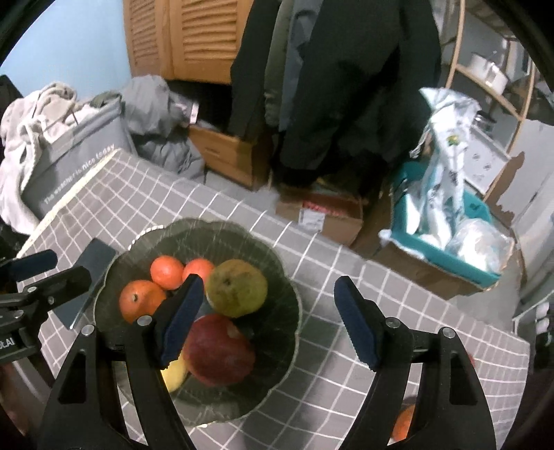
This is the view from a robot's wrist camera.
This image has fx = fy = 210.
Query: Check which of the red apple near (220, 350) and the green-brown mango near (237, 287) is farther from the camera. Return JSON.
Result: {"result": "green-brown mango"}
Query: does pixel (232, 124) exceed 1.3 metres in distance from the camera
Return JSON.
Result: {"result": false}
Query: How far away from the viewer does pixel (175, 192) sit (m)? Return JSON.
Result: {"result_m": 0.330}
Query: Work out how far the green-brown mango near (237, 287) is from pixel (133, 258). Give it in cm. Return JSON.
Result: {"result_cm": 16.2}
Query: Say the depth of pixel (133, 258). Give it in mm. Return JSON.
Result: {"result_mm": 239}
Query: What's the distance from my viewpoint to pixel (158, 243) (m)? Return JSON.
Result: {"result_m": 0.264}
